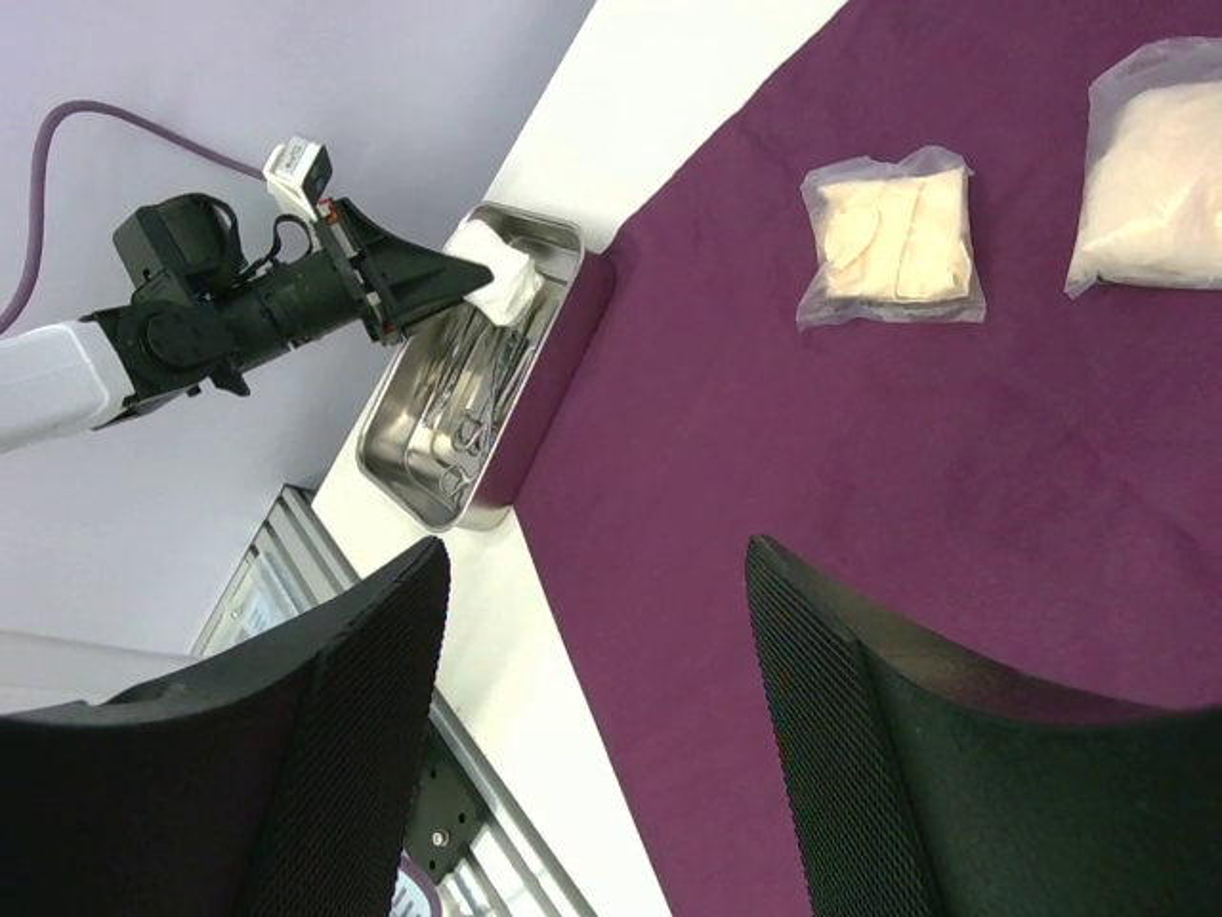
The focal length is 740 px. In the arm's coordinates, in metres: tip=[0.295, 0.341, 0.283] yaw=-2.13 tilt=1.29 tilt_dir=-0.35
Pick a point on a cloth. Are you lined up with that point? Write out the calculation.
Cloth: at (1007, 478)
Going straight down, the gripper lands at: (933, 654)
Error right in the picture ≈ 0.046 m
Error up in the picture ≈ 0.077 m
Picture right, in the arm's axes = (cos(yaw), sin(yaw)) = (cos(-2.13), sin(-2.13)) = (-0.531, -0.848)
Picture up, in the arm's axes = (-sin(yaw), cos(yaw)) = (0.848, -0.531)
Move = error right × picture right + error up × picture up = 0.046 × (-0.531, -0.848) + 0.077 × (0.848, -0.531) = (0.041, -0.080) m
Target = tip + move = (0.295, 0.341) + (0.041, -0.080) = (0.336, 0.261) m
Length of the move = √(0.041² + (-0.080)²) = 0.090 m
Lined up (within 0.02 m)? 0.090 ≥ 0.02, so no
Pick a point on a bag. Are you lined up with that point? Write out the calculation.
Bag: at (888, 220)
Going straight down, the gripper lands at: (933, 654)
Error right in the picture ≈ 0.020 m (measured parallel to the ground, though from here the point appears left of the landing spot)
Error up in the picture ≈ 0.218 m
Picture right, in the arm's axes = (cos(yaw), sin(yaw)) = (cos(-2.13), sin(-2.13)) = (-0.531, -0.848)
Picture up, in the arm's axes = (-sin(yaw), cos(yaw)) = (0.848, -0.531)
Move = error right × picture right + error up × picture up = 0.020 × (-0.531, -0.848) + 0.218 × (0.848, -0.531) = (0.174, -0.133) m
Target = tip + move = (0.295, 0.341) + (0.174, -0.133) = (0.469, 0.208) m
Length of the move = √(0.174² + (-0.133)²) = 0.219 m
Lined up (within 0.02 m)? 0.219 ≥ 0.02, so no
